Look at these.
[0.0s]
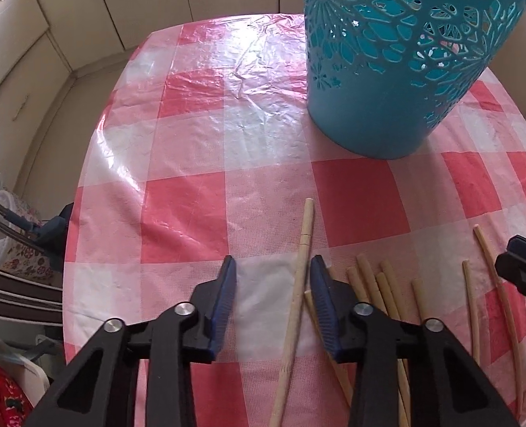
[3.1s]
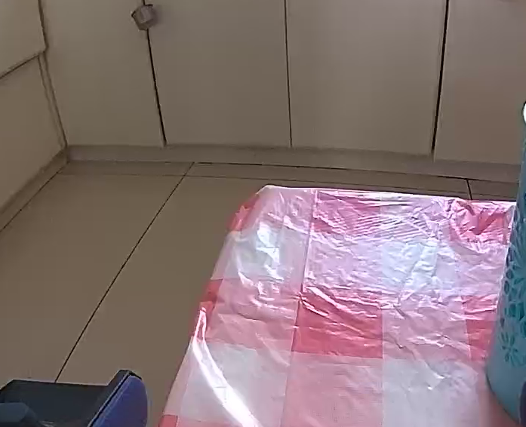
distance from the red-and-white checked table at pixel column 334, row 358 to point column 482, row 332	10 centimeters.
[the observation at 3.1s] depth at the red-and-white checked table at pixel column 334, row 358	26 centimeters.
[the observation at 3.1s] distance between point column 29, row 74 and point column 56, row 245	51 centimeters.
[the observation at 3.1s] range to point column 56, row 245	111 centimeters.
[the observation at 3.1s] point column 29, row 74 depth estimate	119 centimeters.
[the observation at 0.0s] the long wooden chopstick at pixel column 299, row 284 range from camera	13 centimeters.
